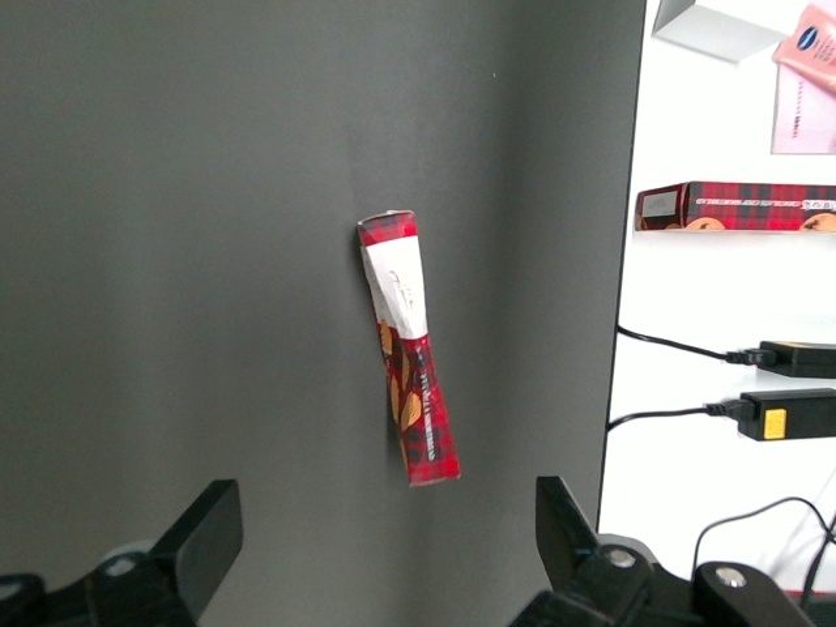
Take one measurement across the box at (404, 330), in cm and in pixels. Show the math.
Physical span ≈ 21.1 cm
Opposite edges: (384, 213), (432, 483)
Span in the image = √((432 − 384)² + (483 − 213)²) = 274 px
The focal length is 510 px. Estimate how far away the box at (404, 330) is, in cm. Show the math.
Depth = focal length × physical span ÷ span in the image = 510 × 21.1 ÷ 274 = 39.3 cm
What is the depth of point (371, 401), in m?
0.489
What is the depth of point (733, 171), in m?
0.498
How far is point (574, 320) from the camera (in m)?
0.499
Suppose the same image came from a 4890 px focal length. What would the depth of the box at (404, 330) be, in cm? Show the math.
Depth = focal length × physical span ÷ span in the image = 4890 × 21.1 ÷ 274 = 376.6 cm
